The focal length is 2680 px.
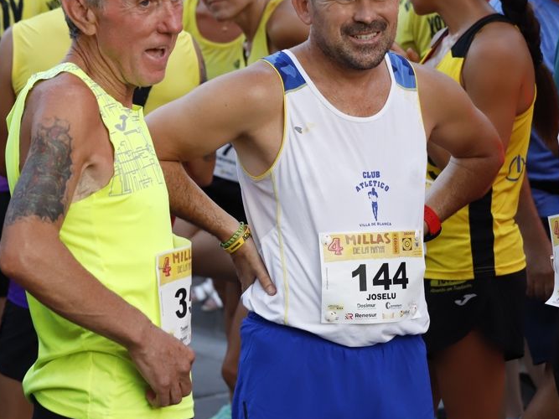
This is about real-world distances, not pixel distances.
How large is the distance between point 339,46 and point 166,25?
710 mm

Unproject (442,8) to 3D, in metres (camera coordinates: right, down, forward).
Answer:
(0.55, -0.67, 8.96)

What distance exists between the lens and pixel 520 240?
8.91m

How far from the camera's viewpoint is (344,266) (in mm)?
6509

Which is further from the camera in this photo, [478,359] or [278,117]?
[478,359]

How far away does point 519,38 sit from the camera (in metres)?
8.68

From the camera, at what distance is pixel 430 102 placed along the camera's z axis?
23.0 ft

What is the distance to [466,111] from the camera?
7.21 metres

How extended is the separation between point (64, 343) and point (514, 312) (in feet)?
9.87

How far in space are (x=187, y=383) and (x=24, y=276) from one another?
0.58 metres

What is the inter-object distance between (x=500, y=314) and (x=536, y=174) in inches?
67.8

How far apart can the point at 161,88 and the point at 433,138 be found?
2.14 m

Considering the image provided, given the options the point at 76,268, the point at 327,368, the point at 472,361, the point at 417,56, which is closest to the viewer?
the point at 76,268

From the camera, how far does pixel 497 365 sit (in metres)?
8.58

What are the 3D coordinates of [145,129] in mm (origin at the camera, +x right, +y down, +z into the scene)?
(-306, -183, 6118)

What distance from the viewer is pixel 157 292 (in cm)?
592

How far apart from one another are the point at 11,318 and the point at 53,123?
3.18 m

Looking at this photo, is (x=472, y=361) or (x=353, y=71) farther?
(x=472, y=361)

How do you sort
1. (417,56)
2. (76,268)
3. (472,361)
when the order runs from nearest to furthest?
1. (76,268)
2. (472,361)
3. (417,56)

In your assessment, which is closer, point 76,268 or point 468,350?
point 76,268

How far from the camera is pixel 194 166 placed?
9115 mm

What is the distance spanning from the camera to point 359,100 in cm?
673

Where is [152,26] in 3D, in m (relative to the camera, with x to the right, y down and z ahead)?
(-0.29, -0.41, 6.01)
